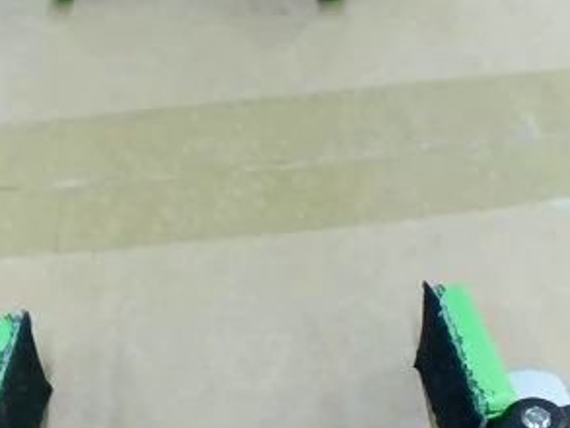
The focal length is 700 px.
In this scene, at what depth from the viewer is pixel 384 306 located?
0.154 metres

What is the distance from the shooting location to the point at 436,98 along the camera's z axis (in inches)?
7.50

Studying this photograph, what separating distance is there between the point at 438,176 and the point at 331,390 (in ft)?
0.208

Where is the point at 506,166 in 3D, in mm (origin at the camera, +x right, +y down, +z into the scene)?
(57, -11, 174)

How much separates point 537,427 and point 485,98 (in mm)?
115

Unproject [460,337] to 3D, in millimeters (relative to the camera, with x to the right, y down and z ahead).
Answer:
(31, 22, 119)

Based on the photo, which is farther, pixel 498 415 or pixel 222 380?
pixel 222 380

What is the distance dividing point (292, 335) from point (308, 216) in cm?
3.1

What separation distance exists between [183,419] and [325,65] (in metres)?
0.108

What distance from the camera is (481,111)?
186mm

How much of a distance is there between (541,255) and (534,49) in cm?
7.0

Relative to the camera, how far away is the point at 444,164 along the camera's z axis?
7.01 inches

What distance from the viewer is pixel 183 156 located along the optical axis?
18.1cm

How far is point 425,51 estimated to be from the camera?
0.660 ft

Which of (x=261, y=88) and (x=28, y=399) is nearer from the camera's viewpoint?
(x=28, y=399)

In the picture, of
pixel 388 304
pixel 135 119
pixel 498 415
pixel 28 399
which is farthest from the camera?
pixel 135 119

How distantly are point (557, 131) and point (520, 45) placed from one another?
34 mm

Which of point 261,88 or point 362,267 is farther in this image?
point 261,88

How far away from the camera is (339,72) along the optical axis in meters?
0.197

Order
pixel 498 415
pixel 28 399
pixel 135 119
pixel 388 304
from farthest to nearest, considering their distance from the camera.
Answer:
pixel 135 119 → pixel 388 304 → pixel 28 399 → pixel 498 415

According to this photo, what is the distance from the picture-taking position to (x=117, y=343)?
0.152 m

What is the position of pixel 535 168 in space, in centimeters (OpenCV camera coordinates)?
(6.4, -1.1, 17.3)

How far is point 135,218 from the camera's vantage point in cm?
17.0
